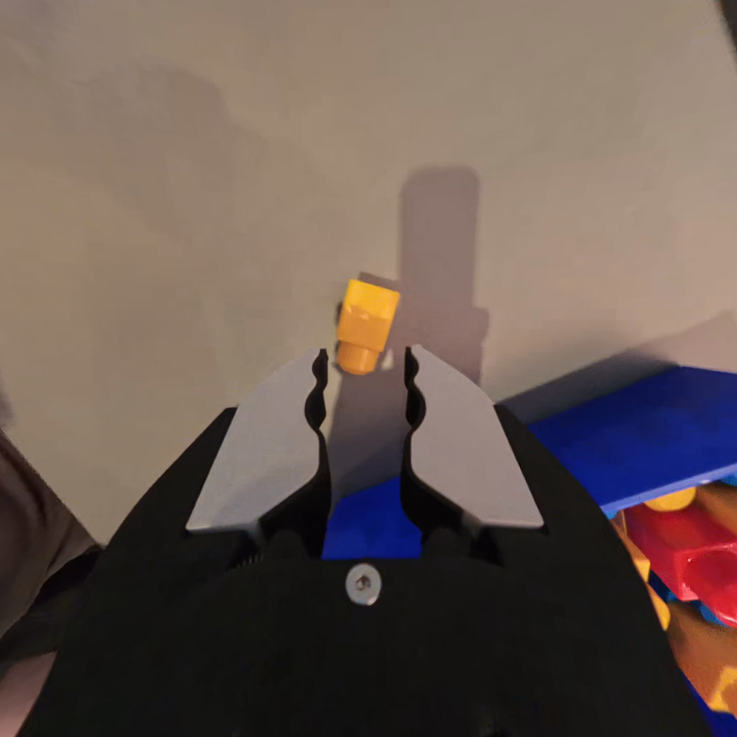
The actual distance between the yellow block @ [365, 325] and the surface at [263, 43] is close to 7 in.
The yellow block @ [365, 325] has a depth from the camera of 7 in.
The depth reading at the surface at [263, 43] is 7 in.
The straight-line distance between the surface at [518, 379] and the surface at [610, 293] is 3 in.
